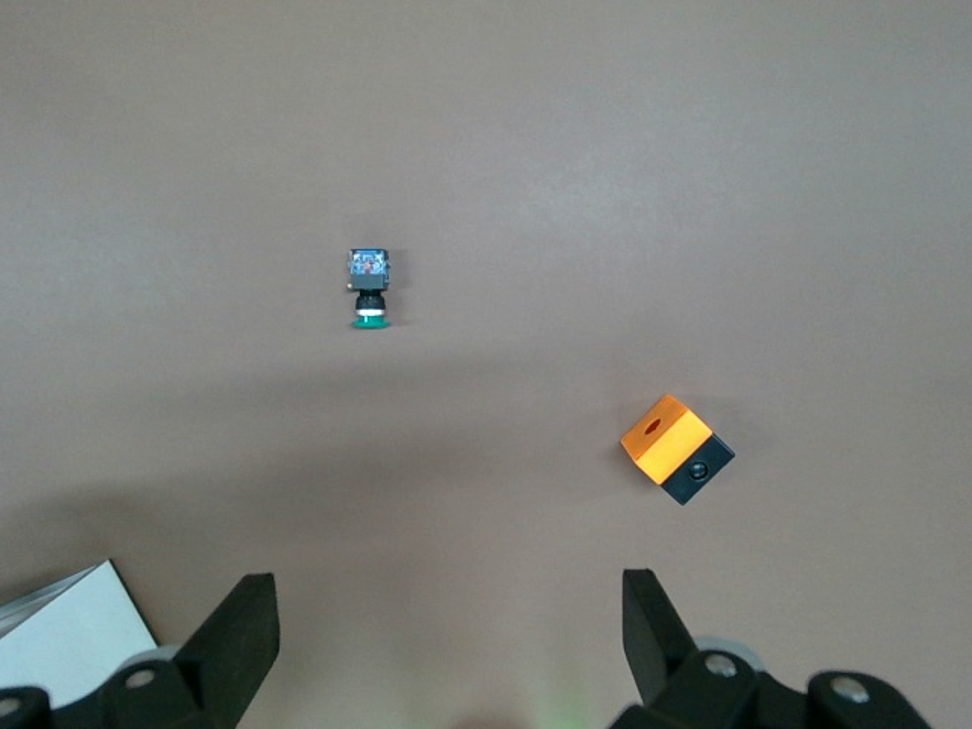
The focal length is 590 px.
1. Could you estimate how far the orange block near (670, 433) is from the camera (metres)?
0.552 metres
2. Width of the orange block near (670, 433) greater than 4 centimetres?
Yes
